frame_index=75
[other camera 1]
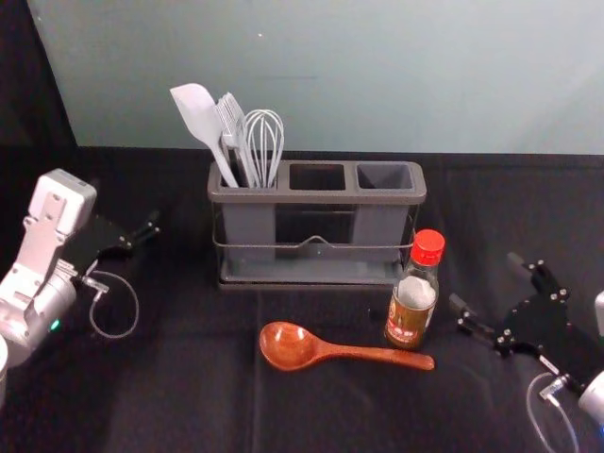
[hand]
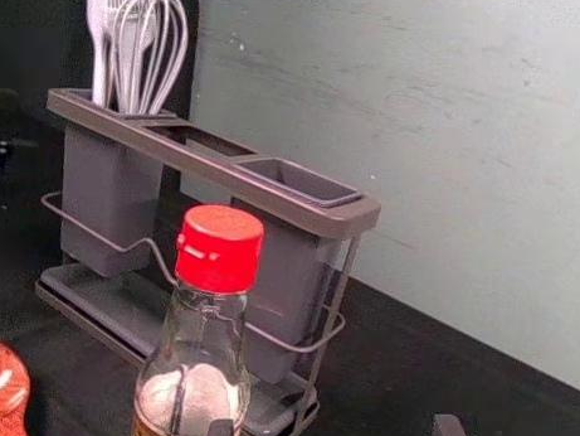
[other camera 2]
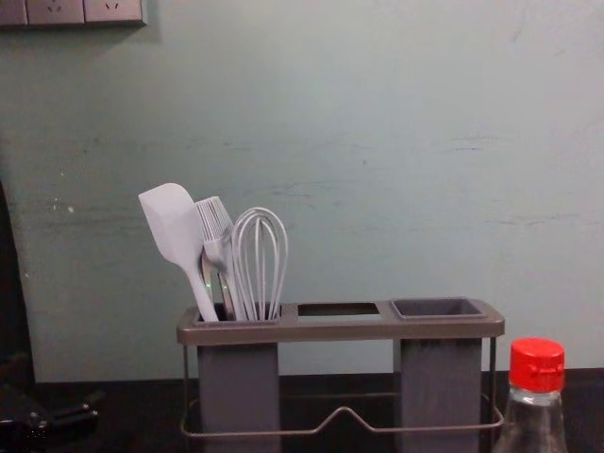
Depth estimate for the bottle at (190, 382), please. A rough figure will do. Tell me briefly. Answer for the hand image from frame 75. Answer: 181 mm from the camera.
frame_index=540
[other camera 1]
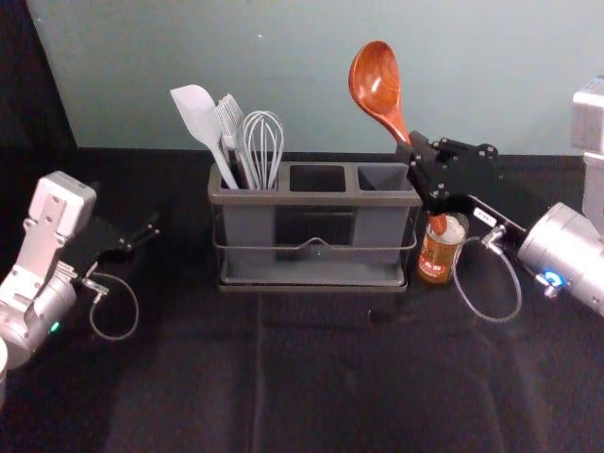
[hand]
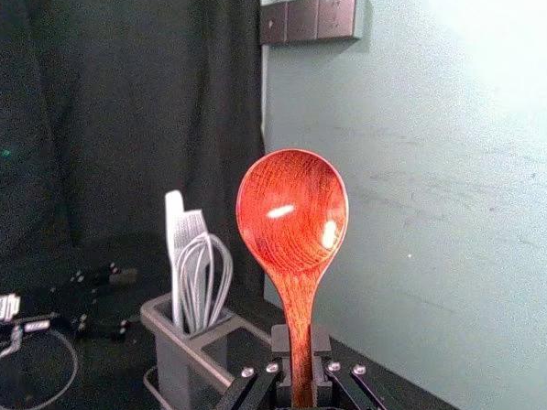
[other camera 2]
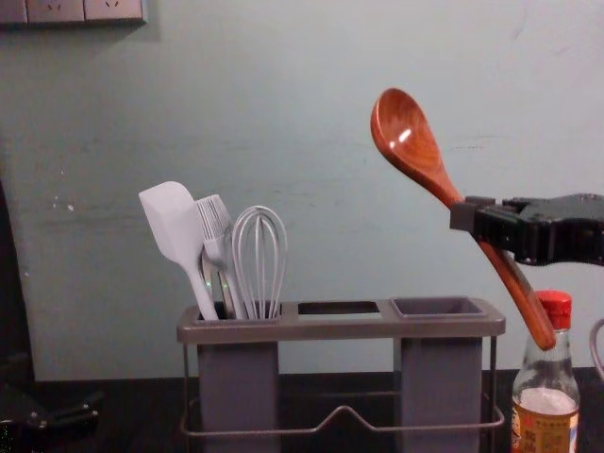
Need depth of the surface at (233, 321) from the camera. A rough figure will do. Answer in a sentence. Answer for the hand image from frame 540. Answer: I'd estimate 321 mm.
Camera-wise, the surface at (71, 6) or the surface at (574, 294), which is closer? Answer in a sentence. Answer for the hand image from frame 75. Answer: The surface at (574, 294) is the nearer one.
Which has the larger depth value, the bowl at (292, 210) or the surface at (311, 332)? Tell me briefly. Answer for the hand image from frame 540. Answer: Looks like the bowl at (292, 210).
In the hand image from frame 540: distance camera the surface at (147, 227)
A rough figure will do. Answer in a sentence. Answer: Its depth is about 910 mm.
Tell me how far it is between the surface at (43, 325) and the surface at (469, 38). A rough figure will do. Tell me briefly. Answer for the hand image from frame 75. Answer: Approximately 669 mm.
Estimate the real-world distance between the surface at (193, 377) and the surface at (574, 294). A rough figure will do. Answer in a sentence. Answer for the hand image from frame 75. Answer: I get 704 mm.
